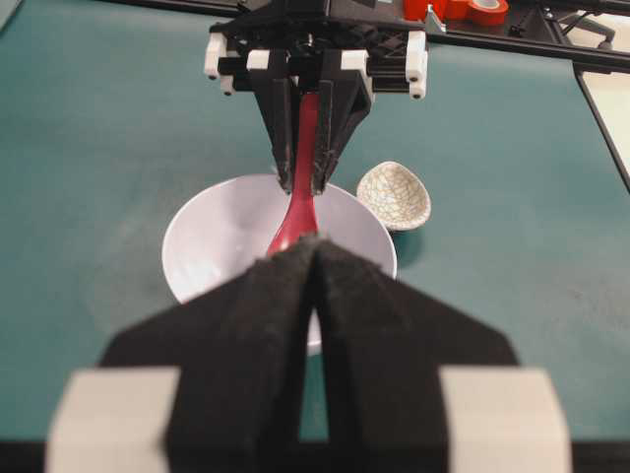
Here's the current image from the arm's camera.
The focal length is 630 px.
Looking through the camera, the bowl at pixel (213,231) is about 8.5 in away.
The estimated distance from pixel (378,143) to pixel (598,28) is 7.8 in.
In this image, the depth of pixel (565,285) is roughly 9.5 in.
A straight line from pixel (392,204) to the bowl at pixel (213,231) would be 3.2 in long.
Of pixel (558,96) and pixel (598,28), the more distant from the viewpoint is pixel (598,28).
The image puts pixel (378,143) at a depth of 11.6 in.
